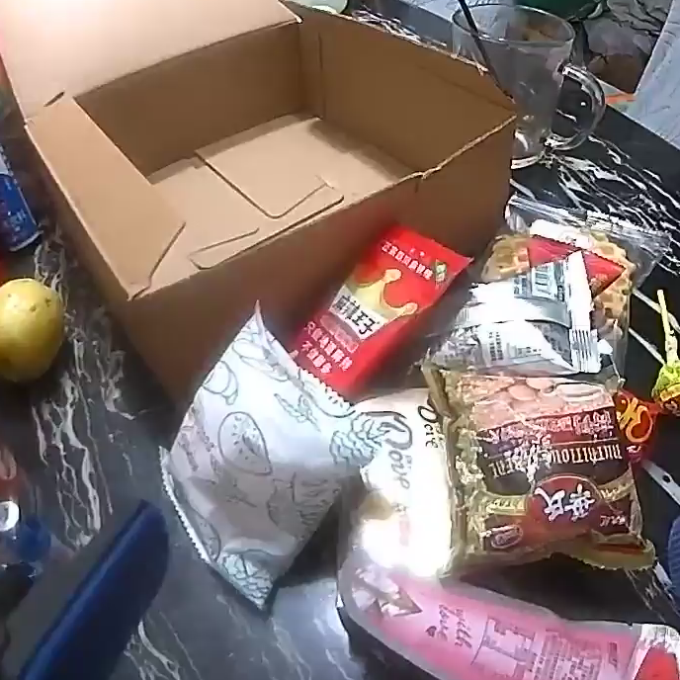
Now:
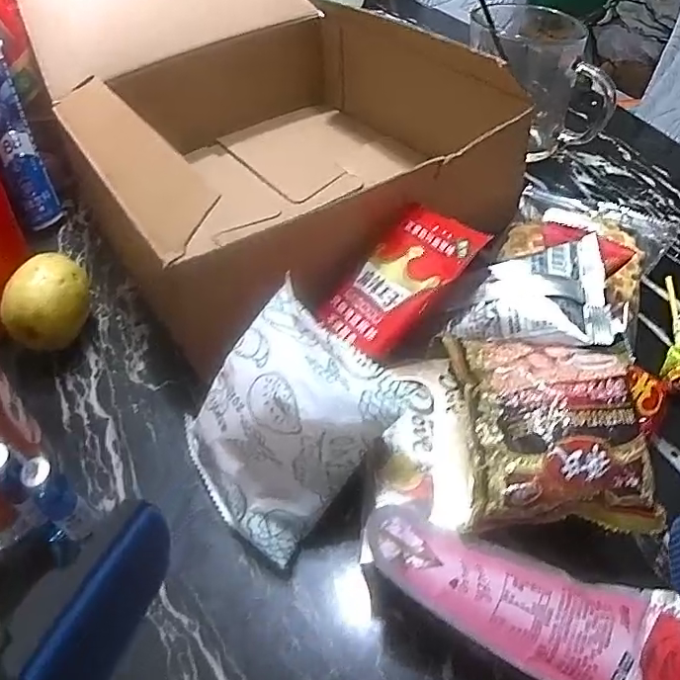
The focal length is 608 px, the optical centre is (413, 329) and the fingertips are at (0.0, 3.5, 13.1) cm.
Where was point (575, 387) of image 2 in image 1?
[559, 422]
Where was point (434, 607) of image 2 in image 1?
[411, 656]
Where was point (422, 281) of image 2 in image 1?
[399, 307]
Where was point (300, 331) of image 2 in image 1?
[271, 365]
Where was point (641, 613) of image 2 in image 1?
[630, 649]
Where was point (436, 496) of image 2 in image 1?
[413, 538]
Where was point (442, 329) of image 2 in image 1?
[421, 357]
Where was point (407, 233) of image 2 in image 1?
[384, 255]
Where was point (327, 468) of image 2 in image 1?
[301, 510]
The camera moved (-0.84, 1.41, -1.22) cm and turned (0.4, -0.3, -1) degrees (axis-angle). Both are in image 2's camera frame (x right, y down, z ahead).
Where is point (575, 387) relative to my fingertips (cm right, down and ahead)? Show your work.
Same point in image 1: (559, 422)
Lens distortion: small
Without the rotation = (559, 422) rotated by (-0.4, 0.3, 1) degrees = (561, 429)
Disparity in y = 429 - 387 = 42 px
Pixels from centre = 429 - 329 = 100 px
Depth = (focal length · move down - pixels from centre · move ahead) / disparity = (608 · 1.41 - 100 · (-1.22)) / 42 = (857.28 - (-122)) / 42 = 979.28 / 42 = 23.3 cm
Right of the camera ≈ 6.4 cm
Down from the camera ≈ 2.3 cm
Offset = (right, down, depth) - fingertips = (6.4, 2.3, 23.3) - (0.0, 3.5, 13.1) = (6.4, -1.2, 10.2) cm
Between the fingers? no
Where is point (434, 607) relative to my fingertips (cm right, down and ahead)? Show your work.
Same point in image 1: (411, 656)
Lens distortion: too large to triangulate
Depth by eye ≈ 19.2 cm
Right of the camera ≈ 0.7 cm
Down from the camera ≈ 9.5 cm
Offset = (right, down, depth) - fingertips = (0.7, 9.5, 19.2) - (0.0, 3.5, 13.1) = (0.7, 6.0, 6.1) cm
Between the fingers? no
